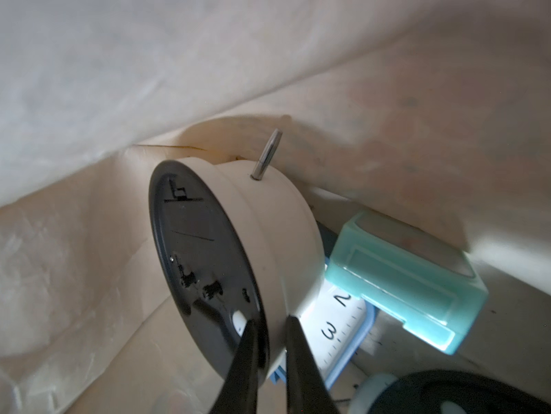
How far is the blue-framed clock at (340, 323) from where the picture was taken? 0.15 m
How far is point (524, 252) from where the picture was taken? 0.12 m
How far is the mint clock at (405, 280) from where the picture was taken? 0.10 m
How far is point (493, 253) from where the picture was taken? 0.13 m
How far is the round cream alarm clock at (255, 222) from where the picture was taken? 0.09 m
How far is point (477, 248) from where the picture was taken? 0.13 m
